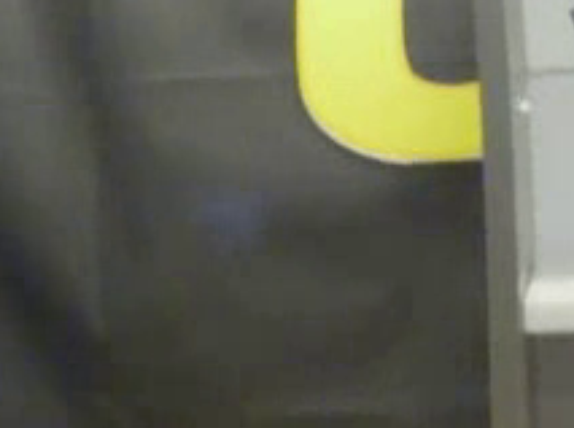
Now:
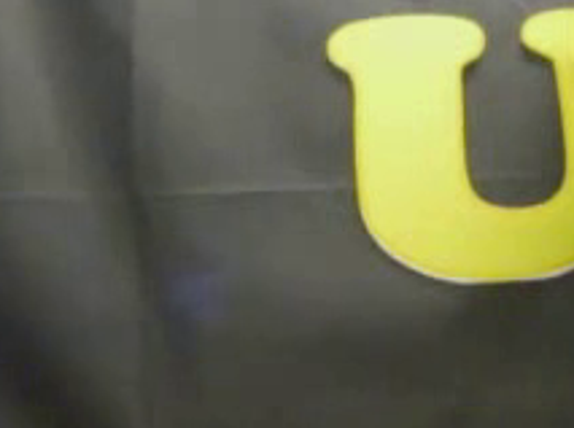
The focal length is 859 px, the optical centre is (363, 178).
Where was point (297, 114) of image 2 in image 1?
[246, 5]
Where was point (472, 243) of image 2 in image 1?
[408, 121]
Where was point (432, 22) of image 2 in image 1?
out of view
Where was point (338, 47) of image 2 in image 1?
out of view
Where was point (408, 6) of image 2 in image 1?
out of view
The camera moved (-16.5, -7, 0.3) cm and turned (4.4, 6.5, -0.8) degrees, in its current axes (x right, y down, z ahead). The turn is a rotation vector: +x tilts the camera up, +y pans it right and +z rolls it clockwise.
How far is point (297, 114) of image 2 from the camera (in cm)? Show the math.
In image 1: (246, 5)
Lens distortion: too large to triangulate
Depth by eye ≈ 91.5 cm
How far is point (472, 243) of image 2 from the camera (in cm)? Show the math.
In image 1: (408, 121)
Lens distortion: too large to triangulate
Depth by eye ≈ 86.5 cm
